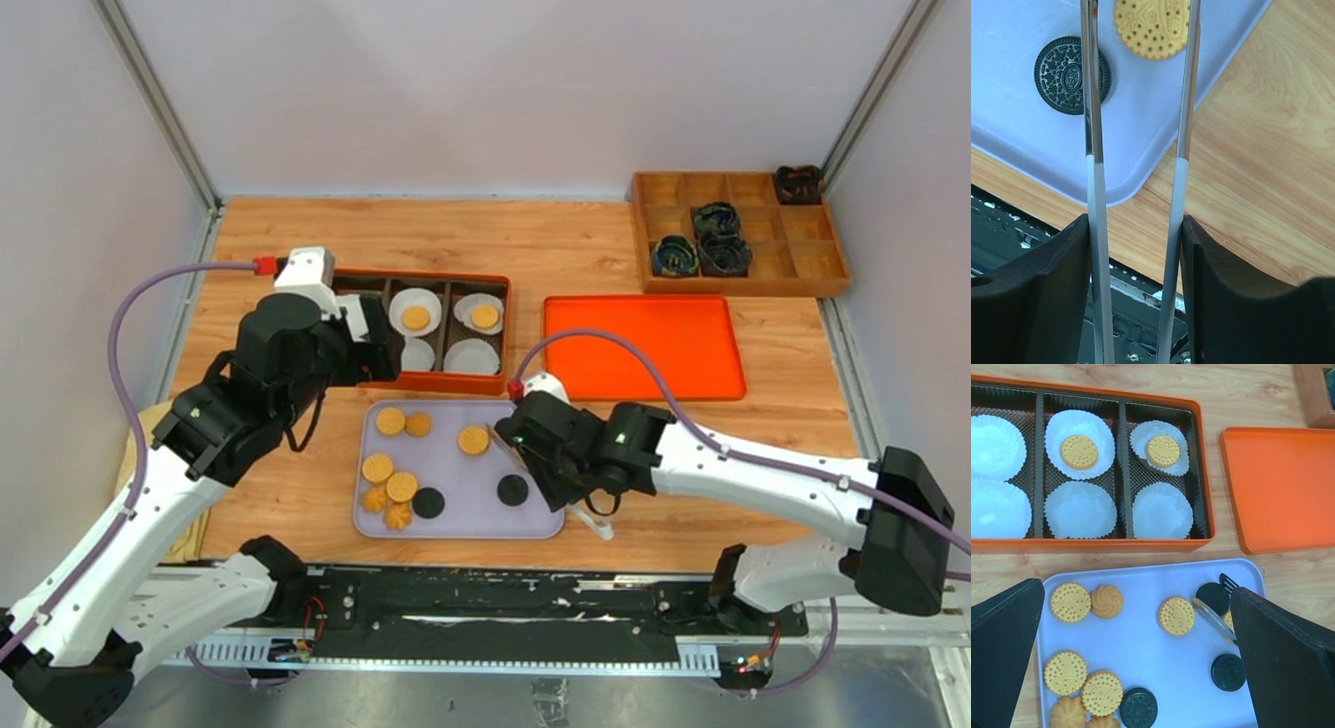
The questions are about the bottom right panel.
- Robot, how far forward along the gripper's pointing direction is the orange box at x=1071, y=544 from your fingertips, in millimeters? No need to be exact. Answer in a sentence.
- The gripper's remaining advance to be level with the orange box at x=1071, y=544 is 157 mm.
- Looking at the gripper, is the orange box at x=1071, y=544 off to its left or its right? Answer in a sentence.
- From the hand's current position, the orange box at x=1071, y=544 is to the left.
